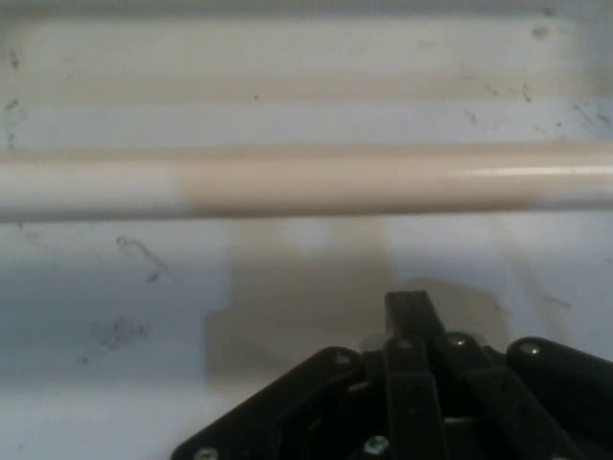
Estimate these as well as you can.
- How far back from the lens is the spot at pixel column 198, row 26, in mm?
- Approx. 336 mm.
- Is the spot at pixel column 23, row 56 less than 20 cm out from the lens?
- No.
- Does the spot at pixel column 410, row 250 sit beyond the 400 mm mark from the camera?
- No.
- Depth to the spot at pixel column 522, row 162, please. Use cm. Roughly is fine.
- Approx. 14 cm.
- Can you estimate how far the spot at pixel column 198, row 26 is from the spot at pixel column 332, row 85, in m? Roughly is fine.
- Approx. 0.09 m.
